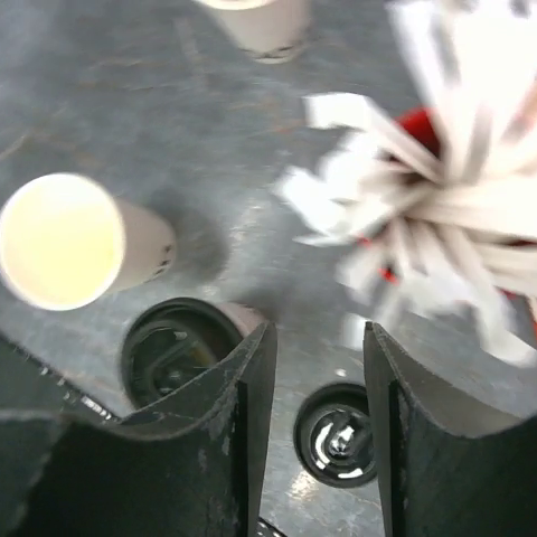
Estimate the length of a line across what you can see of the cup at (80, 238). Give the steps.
Real span: about 8.5 cm
Edges: (55, 173), (102, 294)
Span in pixels = sqrt((102 - 55)^2 + (294 - 173)^2) = 130 px
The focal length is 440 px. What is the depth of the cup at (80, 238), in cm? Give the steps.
Depth = focal length * real span / span in pixels = 440 * 8.5 / 130 = 28.8 cm
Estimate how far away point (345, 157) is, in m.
0.166
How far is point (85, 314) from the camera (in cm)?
40.0
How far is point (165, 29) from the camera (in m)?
0.387
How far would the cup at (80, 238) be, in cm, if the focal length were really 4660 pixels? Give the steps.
Depth = focal length * real span / span in pixels = 4660 * 8.5 / 130 = 304.7 cm
